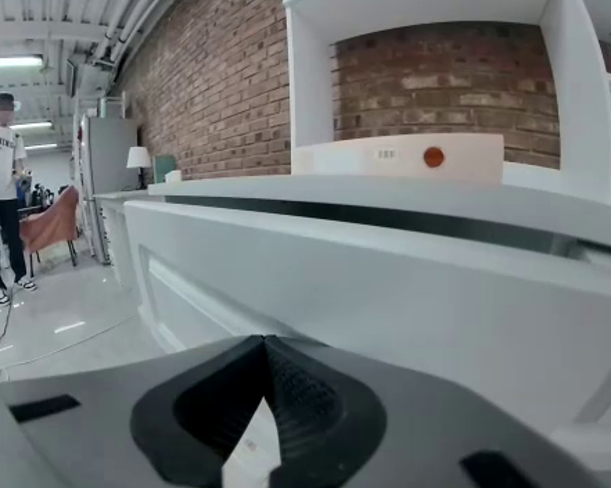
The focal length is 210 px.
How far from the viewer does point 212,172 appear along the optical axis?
117.9 cm

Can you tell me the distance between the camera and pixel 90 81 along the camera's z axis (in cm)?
165.6

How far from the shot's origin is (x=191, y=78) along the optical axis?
42.57 inches

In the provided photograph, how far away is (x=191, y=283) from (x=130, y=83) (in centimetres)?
327.6

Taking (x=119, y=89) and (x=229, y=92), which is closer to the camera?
(x=229, y=92)

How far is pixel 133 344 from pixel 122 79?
11.601 feet

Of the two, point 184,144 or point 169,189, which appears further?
point 184,144

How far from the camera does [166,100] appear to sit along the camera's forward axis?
4.264ft

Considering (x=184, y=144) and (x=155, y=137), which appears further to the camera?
(x=155, y=137)

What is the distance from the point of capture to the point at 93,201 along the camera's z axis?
4.455ft

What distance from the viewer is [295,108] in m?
0.482

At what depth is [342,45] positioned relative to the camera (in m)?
0.620

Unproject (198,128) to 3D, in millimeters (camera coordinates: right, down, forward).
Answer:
(-678, -772, 1160)

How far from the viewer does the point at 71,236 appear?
1440 millimetres

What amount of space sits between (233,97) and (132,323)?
144.0 centimetres

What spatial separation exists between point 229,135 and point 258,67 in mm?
391

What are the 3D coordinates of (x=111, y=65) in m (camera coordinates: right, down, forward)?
(-2.478, -2.449, 1.533)

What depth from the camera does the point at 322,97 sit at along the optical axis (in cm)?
60.0

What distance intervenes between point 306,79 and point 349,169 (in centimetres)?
39.5

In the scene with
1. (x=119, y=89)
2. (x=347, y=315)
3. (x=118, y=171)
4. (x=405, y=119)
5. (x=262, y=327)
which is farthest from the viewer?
(x=119, y=89)

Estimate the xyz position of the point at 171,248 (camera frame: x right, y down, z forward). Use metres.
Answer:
(-0.104, 0.005, 0.143)

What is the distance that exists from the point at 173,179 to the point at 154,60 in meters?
1.501

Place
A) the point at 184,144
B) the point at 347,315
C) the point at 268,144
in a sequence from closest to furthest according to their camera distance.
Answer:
the point at 347,315 → the point at 268,144 → the point at 184,144
